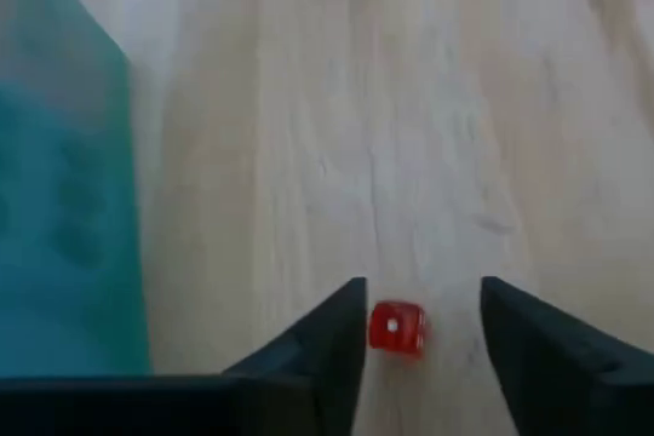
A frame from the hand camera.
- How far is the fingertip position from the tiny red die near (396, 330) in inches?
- Around 0.5 inches.
